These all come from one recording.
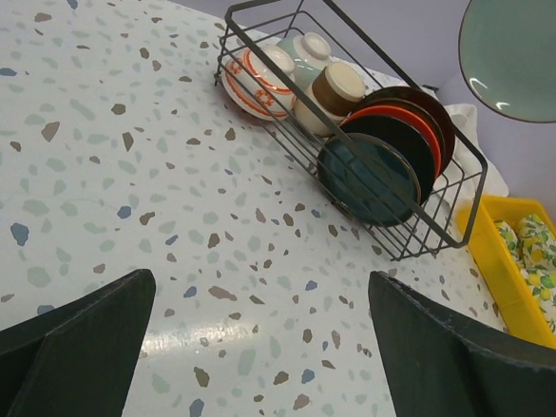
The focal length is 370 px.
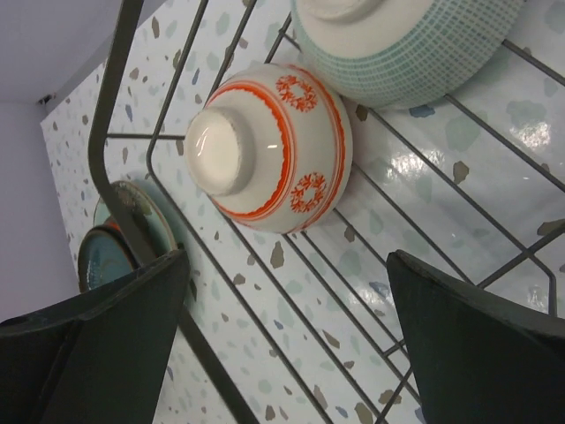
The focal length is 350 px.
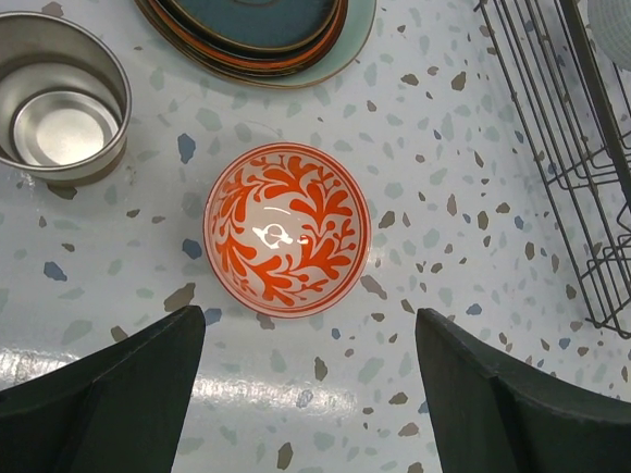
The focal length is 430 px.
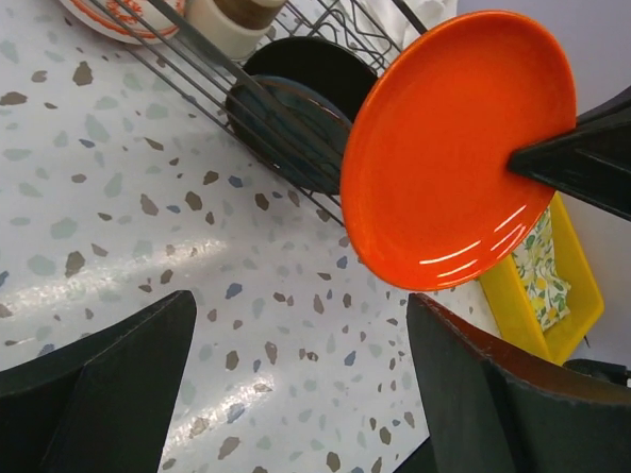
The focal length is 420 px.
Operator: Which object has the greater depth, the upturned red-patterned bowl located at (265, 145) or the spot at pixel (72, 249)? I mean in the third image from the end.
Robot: It would be the spot at pixel (72, 249).
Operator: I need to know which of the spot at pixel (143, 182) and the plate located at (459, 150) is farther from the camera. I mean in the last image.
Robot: I think the spot at pixel (143, 182).
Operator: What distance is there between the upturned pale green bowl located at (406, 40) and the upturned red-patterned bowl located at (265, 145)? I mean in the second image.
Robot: My estimate is 8.2 centimetres.
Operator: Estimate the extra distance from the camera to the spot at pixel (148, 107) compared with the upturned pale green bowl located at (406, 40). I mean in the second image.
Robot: The gap is 23.7 centimetres.
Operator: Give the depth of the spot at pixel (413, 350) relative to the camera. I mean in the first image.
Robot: The depth is 9.8 centimetres.
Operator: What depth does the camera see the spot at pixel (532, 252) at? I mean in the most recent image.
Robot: About 58.7 centimetres.
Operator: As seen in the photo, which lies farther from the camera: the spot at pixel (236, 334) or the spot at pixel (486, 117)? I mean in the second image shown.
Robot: The spot at pixel (236, 334) is deeper.
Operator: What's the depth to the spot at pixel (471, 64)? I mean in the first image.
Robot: Around 47.5 centimetres.
